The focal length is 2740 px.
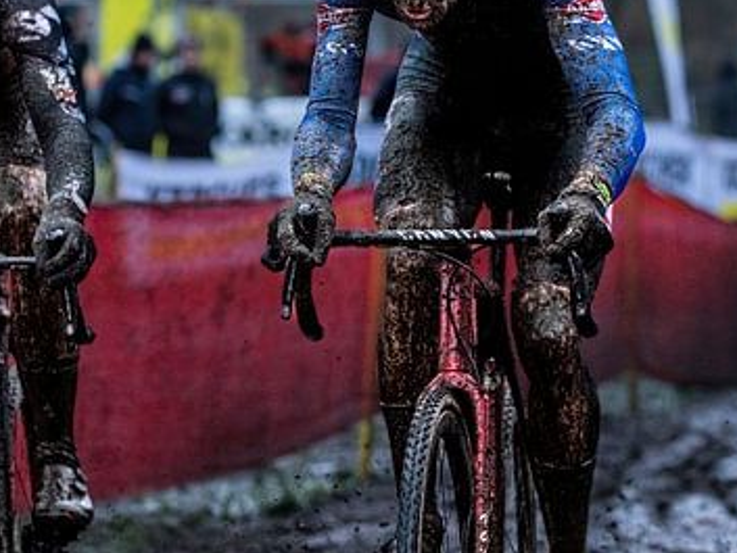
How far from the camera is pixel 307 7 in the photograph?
29393 mm

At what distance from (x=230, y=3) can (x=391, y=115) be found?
68.3 ft

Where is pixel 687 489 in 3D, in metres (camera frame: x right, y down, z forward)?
(1.36, 0.91, 11.72)

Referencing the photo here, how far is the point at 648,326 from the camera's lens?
1528cm

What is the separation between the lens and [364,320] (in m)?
12.7

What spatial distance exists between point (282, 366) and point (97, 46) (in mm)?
15119

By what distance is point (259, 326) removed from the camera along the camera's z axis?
39.2 ft

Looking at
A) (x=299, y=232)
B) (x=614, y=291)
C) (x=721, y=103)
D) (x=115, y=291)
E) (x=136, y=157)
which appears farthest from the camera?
(x=721, y=103)

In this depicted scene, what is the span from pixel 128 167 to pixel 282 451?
6.06 meters

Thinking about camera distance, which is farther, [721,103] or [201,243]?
[721,103]

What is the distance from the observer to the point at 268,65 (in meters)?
28.2

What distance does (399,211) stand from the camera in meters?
6.21

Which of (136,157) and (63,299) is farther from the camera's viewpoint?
(136,157)

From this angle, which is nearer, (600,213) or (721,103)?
(600,213)

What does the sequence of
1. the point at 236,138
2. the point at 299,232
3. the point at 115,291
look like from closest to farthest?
the point at 299,232, the point at 115,291, the point at 236,138

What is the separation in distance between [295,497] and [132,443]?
2.51 feet

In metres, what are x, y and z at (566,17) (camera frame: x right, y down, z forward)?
(0.44, -0.57, 6.08)

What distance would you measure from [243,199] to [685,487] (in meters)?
2.27

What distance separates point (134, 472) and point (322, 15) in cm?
482

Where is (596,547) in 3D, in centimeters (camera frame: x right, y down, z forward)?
(82, 98, 995)

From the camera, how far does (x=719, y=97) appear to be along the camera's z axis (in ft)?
104

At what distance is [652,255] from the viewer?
1522cm

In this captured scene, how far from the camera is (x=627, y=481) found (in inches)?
464
